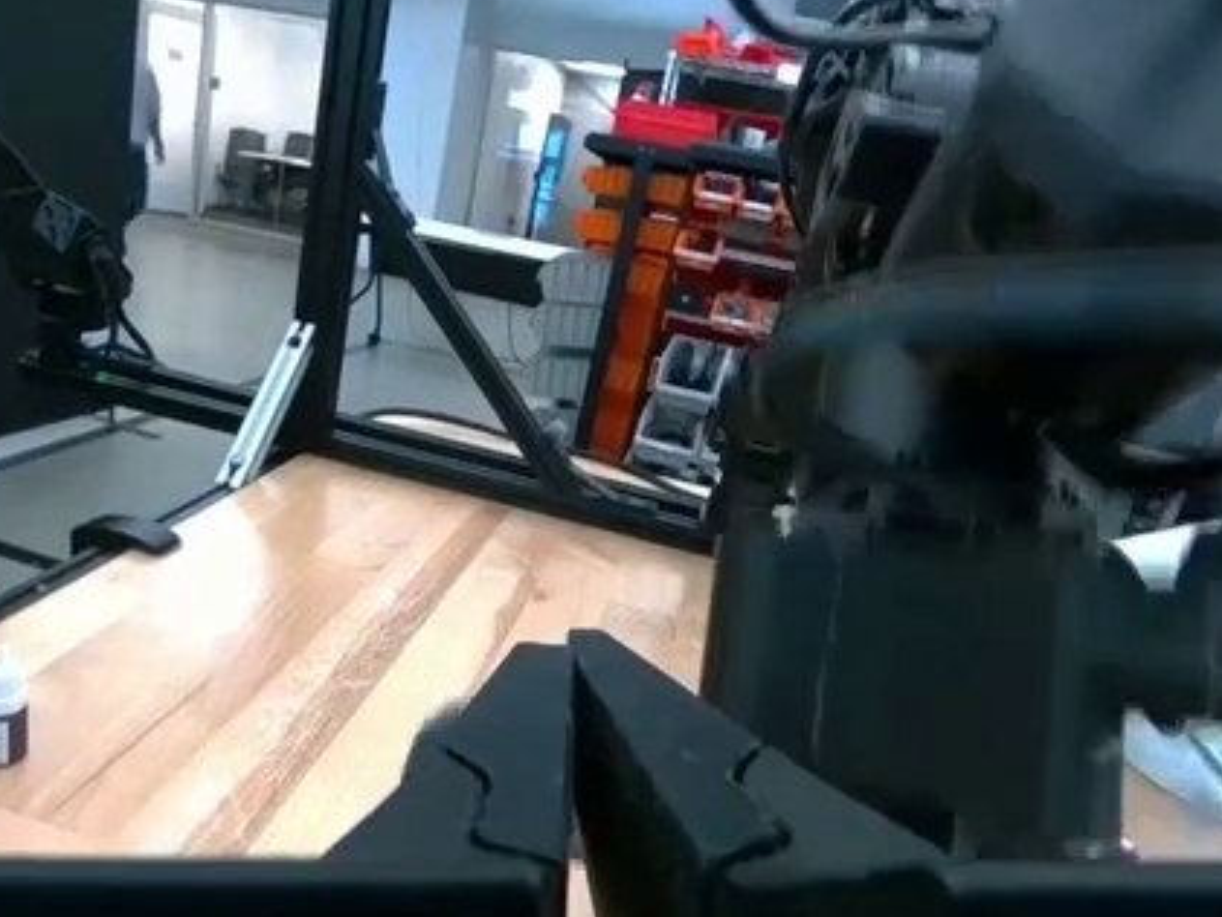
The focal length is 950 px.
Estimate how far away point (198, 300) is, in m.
3.759
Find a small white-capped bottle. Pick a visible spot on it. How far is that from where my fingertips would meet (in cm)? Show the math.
Where the fingertips would meet: pixel (567, 666), depth ~ 10.9 cm
Small white-capped bottle: pixel (1, 703), depth ~ 35.8 cm
Forward = object depth - fingertip depth = 35.8 - 10.9 = 24.9 cm
Right of the fingertips ~ -19.1 cm
Down from the fingertips ~ 5.7 cm
Total distance = sqrt(forward**2 + right**2 + down**2) = sqrt(24.9**2 + (-19.1)**2 + 5.7**2) = 31.9 cm
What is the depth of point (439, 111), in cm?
470.7
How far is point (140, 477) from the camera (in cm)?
295.9
